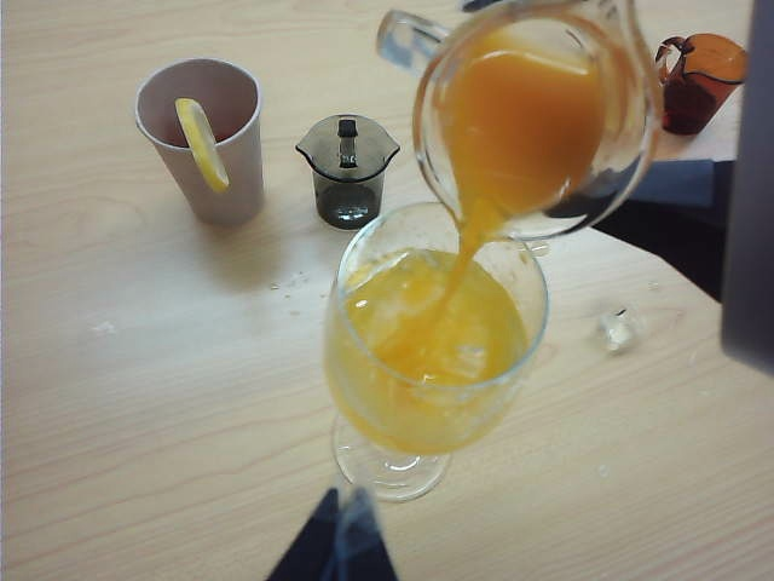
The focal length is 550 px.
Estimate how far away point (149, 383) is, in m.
0.34
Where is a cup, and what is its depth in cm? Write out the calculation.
Location: (226, 91)
Edge pixels: (198, 58), (200, 219)
Apparent size = sqrt((200 - 198)^2 + (219 - 58)^2) = 161 px
Real size: about 10.7 cm
Depth = focal length * real size / apparent size = 550 * 10.7 / 161 = 36.6 cm
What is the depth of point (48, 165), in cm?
41.7
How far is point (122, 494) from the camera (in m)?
0.31
